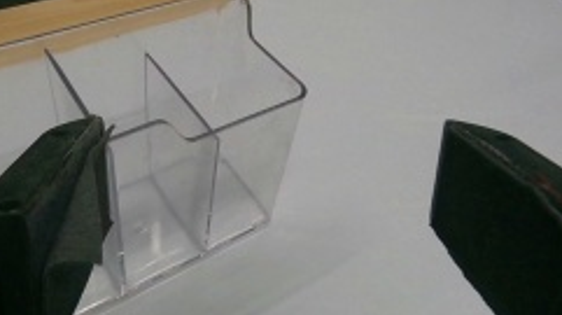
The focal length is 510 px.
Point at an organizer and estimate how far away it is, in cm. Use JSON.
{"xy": [192, 150], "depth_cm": 17.7}
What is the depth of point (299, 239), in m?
0.255
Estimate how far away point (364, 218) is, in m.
0.270
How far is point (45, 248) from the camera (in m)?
0.071
